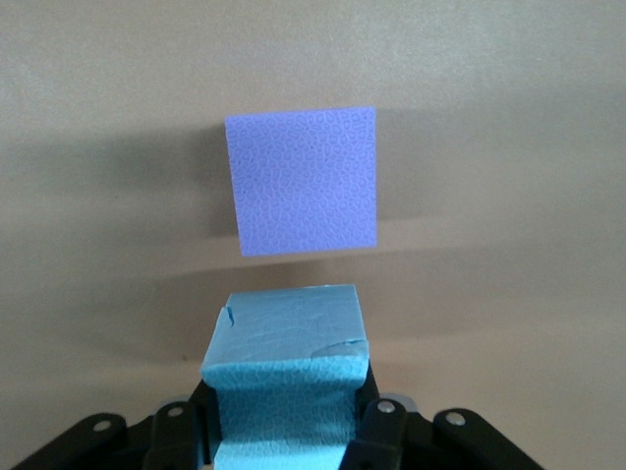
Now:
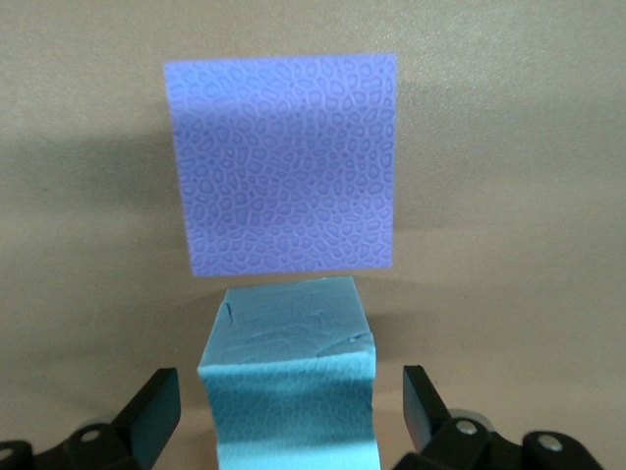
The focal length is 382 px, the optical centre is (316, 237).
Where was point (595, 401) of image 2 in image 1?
[541, 348]
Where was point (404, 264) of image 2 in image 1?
[389, 245]
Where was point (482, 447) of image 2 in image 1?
on the gripper
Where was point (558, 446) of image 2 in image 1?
on the gripper
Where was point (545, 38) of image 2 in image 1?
[489, 74]
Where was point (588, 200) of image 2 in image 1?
[527, 192]
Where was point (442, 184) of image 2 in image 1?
[416, 183]
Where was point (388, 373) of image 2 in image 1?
[380, 330]
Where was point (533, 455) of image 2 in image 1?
on the gripper
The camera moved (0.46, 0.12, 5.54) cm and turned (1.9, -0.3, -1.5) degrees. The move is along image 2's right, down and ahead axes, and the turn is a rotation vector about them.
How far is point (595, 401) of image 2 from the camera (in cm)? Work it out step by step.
Match in image 1: (541, 348)
Lens distortion: small
Without the rotation = (541, 348) rotated by (-1.9, 0.3, 1.5) degrees = (543, 368)
Parallax in x = 543 - 595 = -52 px
Pixels from centre = 543 - 316 = 227 px
Depth = (focal length * move right - pixels from centre * move ahead) / parallax = (382 * 0.46 - 227 * 5.54) / (-52) = (175.72 - 1257.58) / (-52) = -1081.86 / (-52) = 20.8 cm
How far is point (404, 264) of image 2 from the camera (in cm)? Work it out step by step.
Match in image 1: (389, 245)
Lens distortion: small
Without the rotation = (389, 245) rotated by (-1.9, 0.3, 1.5) degrees = (391, 260)
Parallax in x = 391 - 404 = -13 px
Pixels from centre = 391 - 316 = 75 px
Depth = (focal length * move right - pixels from centre * move ahead) / parallax = (382 * 0.46 - 75 * 5.54) / (-13) = (175.72 - 415.5) / (-13) = -239.78 / (-13) = 18.4 cm
